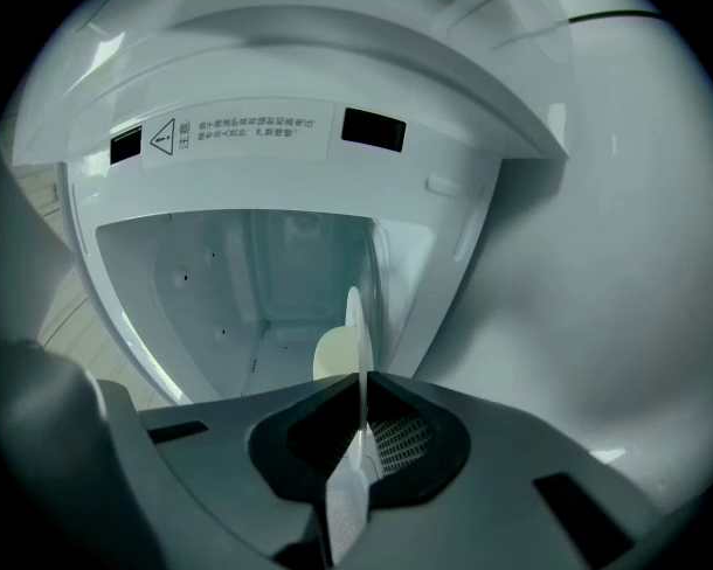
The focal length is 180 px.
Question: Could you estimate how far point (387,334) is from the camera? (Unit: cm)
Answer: 14.3

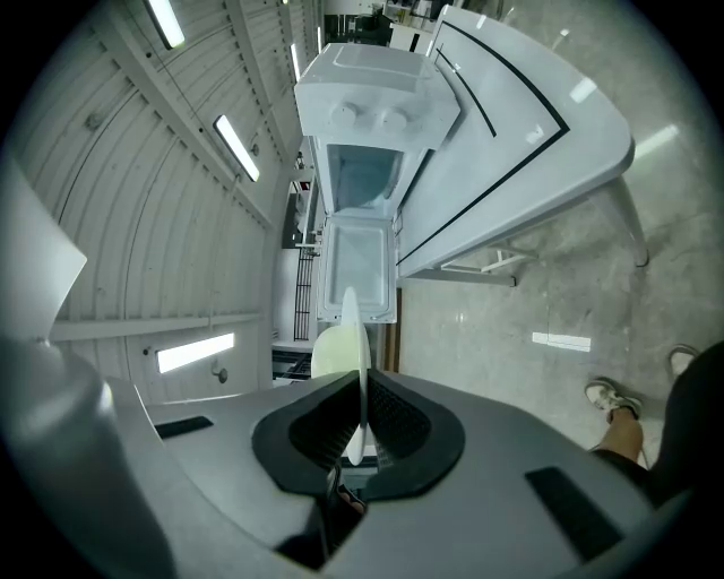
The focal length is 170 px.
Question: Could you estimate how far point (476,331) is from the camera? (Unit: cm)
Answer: 114.9

